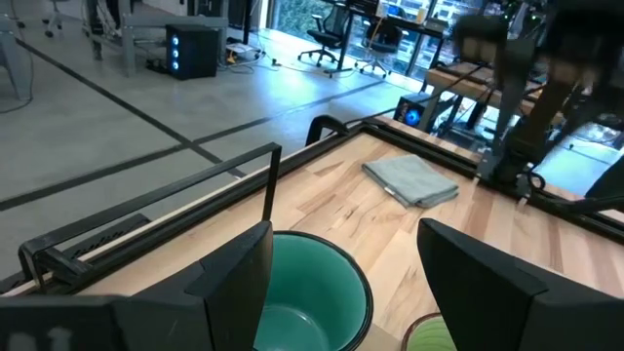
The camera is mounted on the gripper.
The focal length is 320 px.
If we only count the gripper's forward direction, how far is the teal mug seen at column 312, row 292 from the fingertips?
a) 66 millimeters
b) 132 millimeters
b) 132 millimeters

Should the TCP slide left or right to align with the teal mug seen at column 312, row 292?
a) left
b) right
a) left

